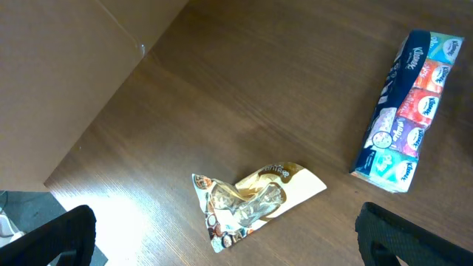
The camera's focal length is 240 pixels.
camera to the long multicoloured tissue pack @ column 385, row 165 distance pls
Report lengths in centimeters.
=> 35.1
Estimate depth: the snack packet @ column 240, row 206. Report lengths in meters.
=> 0.392
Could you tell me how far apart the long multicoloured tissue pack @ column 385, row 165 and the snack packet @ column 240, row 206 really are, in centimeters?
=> 22.9
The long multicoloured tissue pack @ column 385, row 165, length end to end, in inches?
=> 10.5
